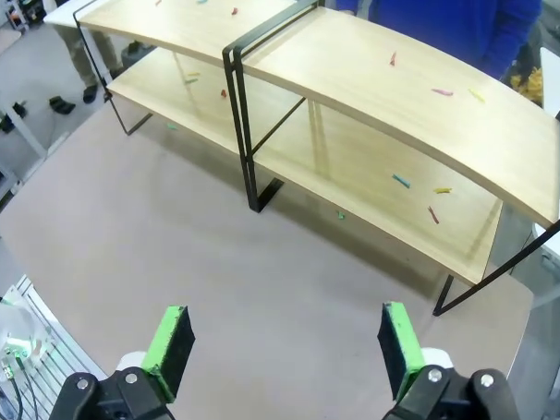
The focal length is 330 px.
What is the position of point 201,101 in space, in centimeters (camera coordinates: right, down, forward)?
(-14.7, -20.6, 59.5)

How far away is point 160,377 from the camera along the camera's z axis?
93 millimetres

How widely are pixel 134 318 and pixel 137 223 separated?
0.200 m

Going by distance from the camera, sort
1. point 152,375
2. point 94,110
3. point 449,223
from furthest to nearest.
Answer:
point 94,110 > point 449,223 > point 152,375

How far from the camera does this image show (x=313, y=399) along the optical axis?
48.1 centimetres

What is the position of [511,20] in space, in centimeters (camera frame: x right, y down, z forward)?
(57.6, -48.0, 58.7)

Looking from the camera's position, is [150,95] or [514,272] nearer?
[150,95]

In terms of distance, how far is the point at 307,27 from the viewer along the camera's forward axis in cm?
40.2

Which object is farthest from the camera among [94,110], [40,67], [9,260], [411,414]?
[40,67]

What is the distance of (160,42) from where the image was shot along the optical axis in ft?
1.341

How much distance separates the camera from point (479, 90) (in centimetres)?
34.4

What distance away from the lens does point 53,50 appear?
273.4cm

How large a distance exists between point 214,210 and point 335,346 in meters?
0.348

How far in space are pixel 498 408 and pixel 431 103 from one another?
1.083 feet

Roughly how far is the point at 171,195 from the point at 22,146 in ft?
7.593

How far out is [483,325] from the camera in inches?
20.53

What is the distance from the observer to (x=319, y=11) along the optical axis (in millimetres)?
425

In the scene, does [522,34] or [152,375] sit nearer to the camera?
[152,375]

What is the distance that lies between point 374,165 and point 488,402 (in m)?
0.470

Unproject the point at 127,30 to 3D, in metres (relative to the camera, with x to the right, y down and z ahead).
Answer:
(-0.240, -0.286, 0.433)

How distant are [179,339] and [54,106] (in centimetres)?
279.7

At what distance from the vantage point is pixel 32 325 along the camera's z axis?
2.153 ft
